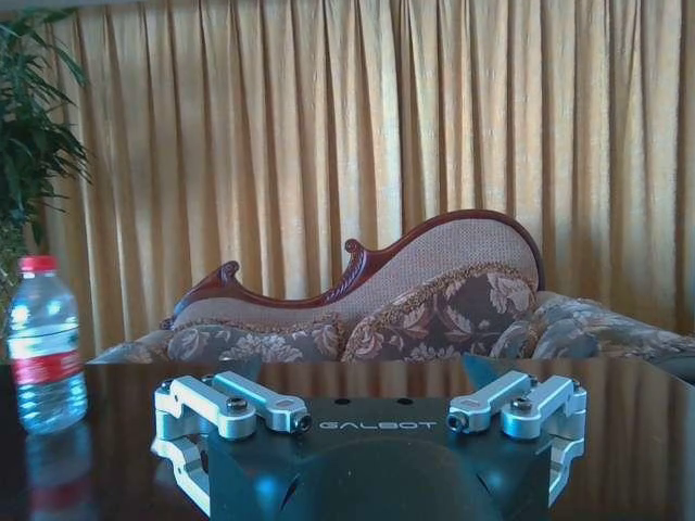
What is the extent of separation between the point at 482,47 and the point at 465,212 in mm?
1071

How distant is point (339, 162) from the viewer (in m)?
2.370

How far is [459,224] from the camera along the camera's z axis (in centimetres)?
181.2

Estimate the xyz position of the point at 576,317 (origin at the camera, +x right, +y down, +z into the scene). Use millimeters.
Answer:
(745, 173, 1355)

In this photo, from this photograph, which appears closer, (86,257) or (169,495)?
(169,495)

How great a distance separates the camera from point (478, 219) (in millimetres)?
1806

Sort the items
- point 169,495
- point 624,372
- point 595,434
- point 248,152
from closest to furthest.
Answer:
point 169,495
point 595,434
point 624,372
point 248,152

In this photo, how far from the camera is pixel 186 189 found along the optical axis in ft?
8.059

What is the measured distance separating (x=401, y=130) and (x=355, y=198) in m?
0.438

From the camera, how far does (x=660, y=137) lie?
7.268 feet

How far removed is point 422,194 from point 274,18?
1.273 meters

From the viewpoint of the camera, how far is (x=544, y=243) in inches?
91.62

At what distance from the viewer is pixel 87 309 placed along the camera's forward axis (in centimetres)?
251.8

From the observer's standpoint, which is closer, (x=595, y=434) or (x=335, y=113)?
(x=595, y=434)

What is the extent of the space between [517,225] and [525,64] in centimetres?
104.4

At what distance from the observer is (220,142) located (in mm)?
2418

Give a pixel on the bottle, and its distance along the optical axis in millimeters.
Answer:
(43,347), 483 millimeters

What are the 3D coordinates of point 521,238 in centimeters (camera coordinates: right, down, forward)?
(75.0, -10.7, 178.4)

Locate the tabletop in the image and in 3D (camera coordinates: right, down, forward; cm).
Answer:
(358, 378), at (2.2, 16.7, 62.1)
